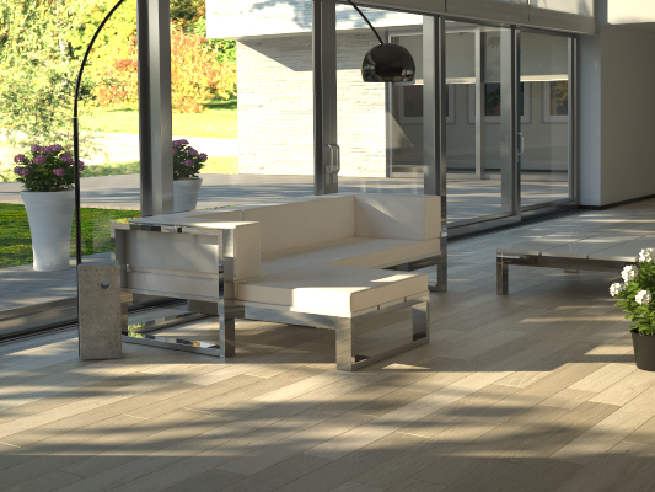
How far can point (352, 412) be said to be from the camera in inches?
176

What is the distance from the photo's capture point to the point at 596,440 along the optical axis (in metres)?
4.09

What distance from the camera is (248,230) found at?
18.3 feet

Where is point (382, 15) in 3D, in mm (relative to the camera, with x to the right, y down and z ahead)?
(459, -1912, 8967)

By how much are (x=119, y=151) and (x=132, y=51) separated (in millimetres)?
634

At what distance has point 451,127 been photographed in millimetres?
10311

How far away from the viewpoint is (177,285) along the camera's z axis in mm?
5708

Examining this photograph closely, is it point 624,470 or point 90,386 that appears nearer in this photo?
point 624,470

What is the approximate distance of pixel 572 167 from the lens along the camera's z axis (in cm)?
1316

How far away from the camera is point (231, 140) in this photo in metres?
7.39

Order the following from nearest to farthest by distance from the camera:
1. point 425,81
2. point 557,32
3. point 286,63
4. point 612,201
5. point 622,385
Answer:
point 622,385, point 286,63, point 425,81, point 557,32, point 612,201

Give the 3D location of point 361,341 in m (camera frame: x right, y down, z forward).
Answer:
(0.18, 0.50, 5.84)

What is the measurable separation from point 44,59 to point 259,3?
1983 mm

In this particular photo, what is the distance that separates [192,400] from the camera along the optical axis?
4.67 meters

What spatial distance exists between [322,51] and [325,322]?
3488 millimetres

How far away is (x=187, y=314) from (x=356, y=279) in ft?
4.44

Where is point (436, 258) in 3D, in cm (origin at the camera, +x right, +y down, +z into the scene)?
(72, 8, 730)

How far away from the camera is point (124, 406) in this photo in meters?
4.57

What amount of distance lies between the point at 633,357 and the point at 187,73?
129 inches

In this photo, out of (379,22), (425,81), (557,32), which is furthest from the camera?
(557,32)

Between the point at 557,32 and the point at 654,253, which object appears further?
the point at 557,32

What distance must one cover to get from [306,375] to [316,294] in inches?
15.5

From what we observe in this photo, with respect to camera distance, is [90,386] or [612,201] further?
[612,201]
